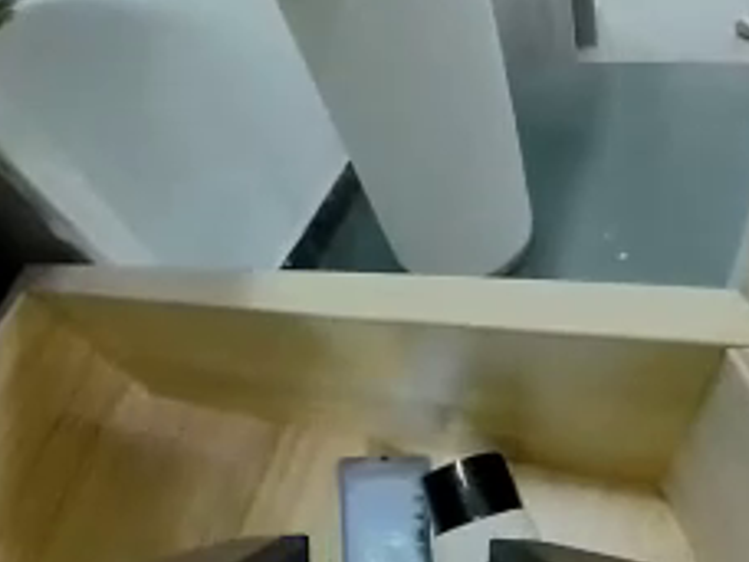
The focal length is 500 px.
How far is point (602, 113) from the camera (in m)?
1.14
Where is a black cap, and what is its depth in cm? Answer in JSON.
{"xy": [464, 491], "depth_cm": 16.6}
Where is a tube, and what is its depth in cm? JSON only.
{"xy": [379, 491], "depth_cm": 18.8}
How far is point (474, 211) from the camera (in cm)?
80.1
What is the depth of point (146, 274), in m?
0.17
